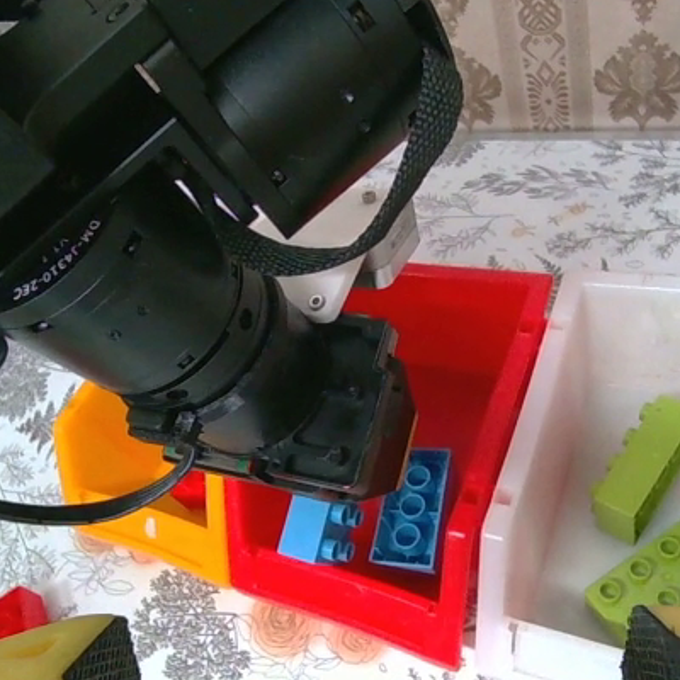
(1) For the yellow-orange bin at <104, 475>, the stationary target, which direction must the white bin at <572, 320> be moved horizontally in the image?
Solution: left
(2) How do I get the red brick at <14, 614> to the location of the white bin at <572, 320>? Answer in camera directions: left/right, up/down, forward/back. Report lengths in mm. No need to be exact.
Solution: right: 290 / up: 157 / back: 68
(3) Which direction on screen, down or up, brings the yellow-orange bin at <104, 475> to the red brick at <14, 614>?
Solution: down
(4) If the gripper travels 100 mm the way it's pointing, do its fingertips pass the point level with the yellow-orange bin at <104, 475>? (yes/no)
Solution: No.
